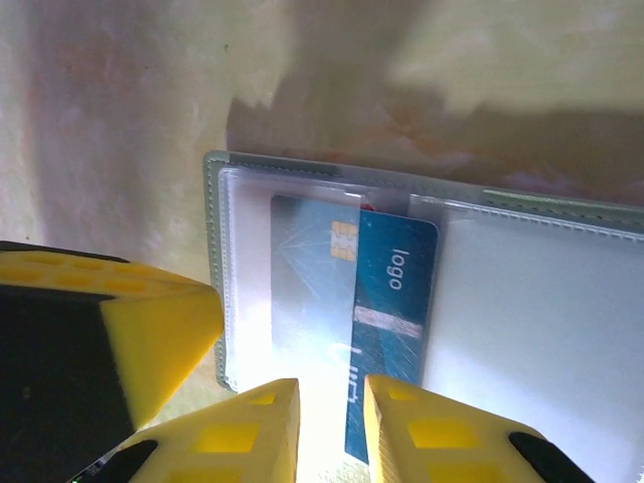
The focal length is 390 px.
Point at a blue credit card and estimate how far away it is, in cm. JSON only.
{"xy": [394, 302], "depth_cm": 11.0}
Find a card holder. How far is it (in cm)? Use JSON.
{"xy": [214, 201], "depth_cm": 14.7}
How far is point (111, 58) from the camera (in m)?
0.178
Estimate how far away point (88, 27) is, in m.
0.183
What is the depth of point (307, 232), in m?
0.120
